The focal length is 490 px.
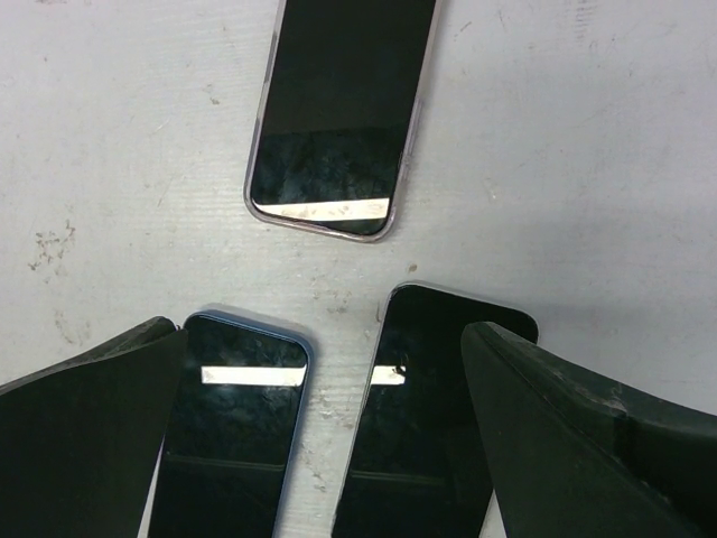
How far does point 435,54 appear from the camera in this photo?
0.231 meters

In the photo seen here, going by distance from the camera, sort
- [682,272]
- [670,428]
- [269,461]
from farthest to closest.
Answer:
[269,461] → [682,272] → [670,428]

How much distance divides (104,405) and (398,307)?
15.3 centimetres

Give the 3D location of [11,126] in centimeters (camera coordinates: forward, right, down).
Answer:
(26.3, -19.8, -8.2)

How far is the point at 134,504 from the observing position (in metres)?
0.114

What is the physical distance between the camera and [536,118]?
0.227 m

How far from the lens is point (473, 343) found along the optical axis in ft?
0.477

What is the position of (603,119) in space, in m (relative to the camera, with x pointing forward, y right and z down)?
(0.223, 0.110, -0.067)

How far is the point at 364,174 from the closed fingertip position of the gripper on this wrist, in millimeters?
103

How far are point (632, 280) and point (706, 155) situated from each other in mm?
62

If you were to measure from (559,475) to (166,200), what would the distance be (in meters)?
0.227

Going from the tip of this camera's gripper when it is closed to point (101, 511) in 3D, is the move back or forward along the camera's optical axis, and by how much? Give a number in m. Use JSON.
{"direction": "back", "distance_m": 0.053}

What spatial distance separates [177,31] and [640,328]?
0.884 ft

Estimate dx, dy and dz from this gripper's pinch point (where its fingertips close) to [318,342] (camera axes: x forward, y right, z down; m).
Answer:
(0.100, -0.009, 0.020)

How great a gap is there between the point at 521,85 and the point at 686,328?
0.133 metres

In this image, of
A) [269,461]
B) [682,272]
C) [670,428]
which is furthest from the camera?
[269,461]

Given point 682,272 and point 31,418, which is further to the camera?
point 682,272

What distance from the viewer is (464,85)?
230 millimetres

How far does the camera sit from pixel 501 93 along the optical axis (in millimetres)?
228

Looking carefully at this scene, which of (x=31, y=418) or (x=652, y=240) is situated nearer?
(x=31, y=418)

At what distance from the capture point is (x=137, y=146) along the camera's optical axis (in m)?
0.254

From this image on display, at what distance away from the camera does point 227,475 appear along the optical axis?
0.828 feet

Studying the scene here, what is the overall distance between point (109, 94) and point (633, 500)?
283 mm

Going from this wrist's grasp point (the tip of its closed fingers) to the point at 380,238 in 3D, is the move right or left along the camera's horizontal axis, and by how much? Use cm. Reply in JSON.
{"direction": "right", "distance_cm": 2.2}

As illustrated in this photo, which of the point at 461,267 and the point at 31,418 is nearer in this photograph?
the point at 31,418

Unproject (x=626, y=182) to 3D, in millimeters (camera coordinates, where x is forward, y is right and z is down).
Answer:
(224, 120, -39)

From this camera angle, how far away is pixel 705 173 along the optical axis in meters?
0.220
